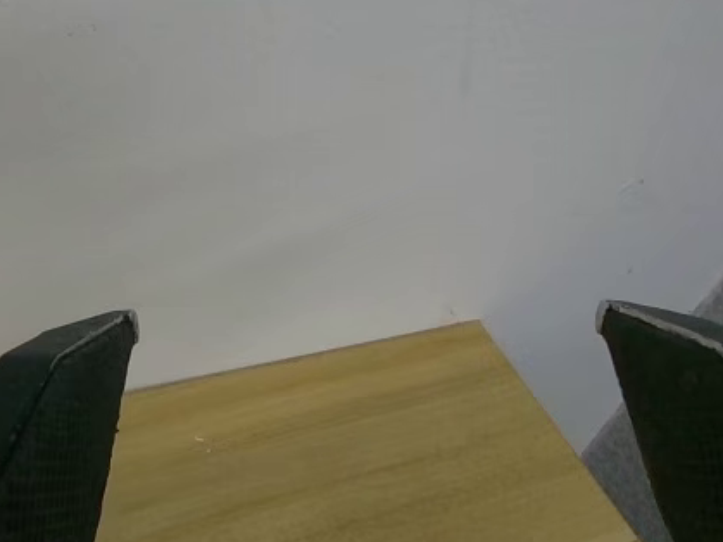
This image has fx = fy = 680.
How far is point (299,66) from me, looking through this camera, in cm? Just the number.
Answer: 21.4
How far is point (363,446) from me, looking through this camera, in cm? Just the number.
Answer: 26.4
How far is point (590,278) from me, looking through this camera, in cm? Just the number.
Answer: 38.8
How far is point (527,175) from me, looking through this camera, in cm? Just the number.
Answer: 29.7
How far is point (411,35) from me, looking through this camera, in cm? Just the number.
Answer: 22.2
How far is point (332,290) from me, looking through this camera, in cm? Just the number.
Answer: 30.3
